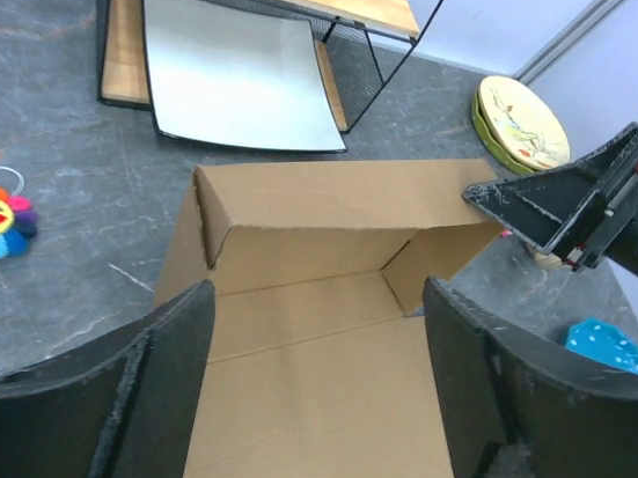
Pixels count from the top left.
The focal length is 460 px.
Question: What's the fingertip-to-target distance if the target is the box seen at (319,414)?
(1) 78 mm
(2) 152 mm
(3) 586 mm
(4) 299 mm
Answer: (4)

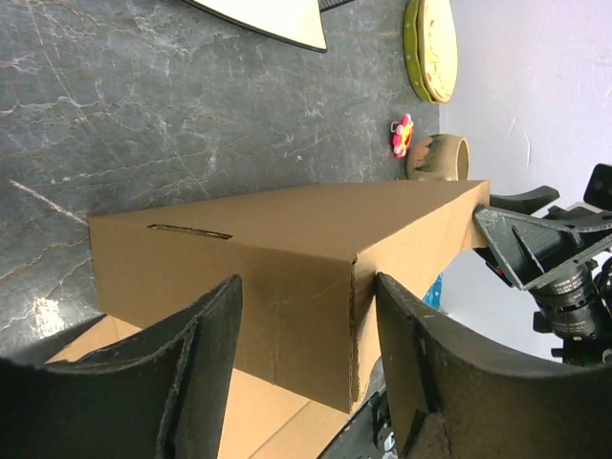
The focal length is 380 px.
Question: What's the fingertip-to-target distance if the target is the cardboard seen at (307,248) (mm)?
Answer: 19 mm

